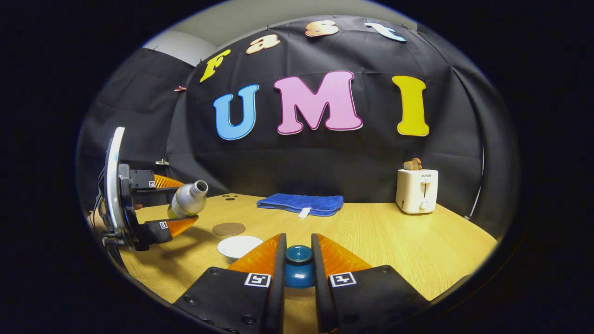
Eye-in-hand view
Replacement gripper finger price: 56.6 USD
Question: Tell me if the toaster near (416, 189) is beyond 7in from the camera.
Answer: yep

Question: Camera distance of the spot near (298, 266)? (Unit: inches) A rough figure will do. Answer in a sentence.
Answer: Seen from the camera, the spot near (298, 266) lies at a depth of 4in.

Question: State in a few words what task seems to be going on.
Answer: Grippers handling tabletop items

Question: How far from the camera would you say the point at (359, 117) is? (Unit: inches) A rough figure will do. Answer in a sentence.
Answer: In this image, the depth of the point at (359, 117) is roughly 20in.

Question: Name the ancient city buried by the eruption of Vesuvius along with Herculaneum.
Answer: Pompeii

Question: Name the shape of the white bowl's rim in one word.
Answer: Round

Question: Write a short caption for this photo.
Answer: Robot grippers at a kitchen-style table

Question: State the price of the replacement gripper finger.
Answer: The replacement gripper finger costs 56.6 USD.

